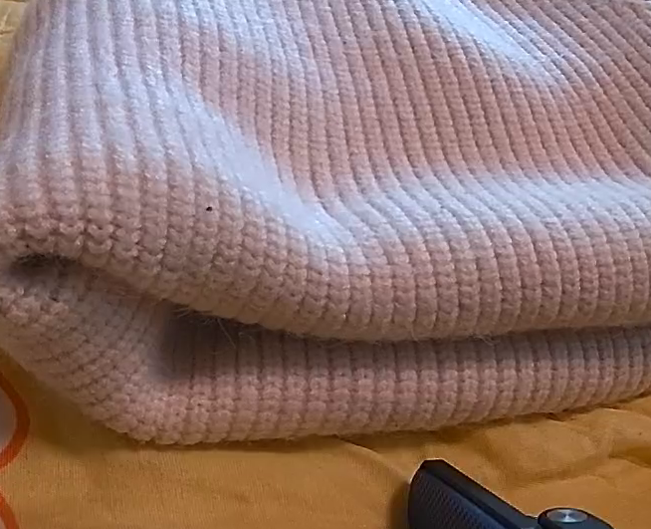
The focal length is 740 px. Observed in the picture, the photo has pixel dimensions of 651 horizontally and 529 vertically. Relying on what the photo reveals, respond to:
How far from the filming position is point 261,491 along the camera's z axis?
0.461 feet

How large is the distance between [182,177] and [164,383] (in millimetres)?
42

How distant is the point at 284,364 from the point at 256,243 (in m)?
0.030

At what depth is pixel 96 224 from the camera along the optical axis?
11.1 centimetres

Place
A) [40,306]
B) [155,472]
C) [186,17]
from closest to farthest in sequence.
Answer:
[40,306]
[155,472]
[186,17]

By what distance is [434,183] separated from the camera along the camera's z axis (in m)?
0.162

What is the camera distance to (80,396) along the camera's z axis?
0.132 m

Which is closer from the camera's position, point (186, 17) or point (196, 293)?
point (196, 293)

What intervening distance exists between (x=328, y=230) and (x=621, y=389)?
0.083 metres

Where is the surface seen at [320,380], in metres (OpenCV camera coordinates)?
(-0.001, 0.022, 0.146)

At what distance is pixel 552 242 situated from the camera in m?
0.148

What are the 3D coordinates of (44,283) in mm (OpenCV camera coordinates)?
(-45, 3, 115)

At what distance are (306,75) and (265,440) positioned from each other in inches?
3.29

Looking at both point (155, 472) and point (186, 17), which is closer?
point (155, 472)

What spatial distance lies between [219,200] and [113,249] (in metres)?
0.020

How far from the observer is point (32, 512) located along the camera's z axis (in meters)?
0.129

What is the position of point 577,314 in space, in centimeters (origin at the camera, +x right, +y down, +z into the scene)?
(5.4, 1.0, 15.1)

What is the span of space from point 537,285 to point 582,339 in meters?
0.026

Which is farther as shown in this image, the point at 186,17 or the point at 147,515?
the point at 186,17

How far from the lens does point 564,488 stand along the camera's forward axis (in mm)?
155

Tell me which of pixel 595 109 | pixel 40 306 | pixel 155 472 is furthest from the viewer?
pixel 595 109

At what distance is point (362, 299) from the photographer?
5.41 inches

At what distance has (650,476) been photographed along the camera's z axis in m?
0.161
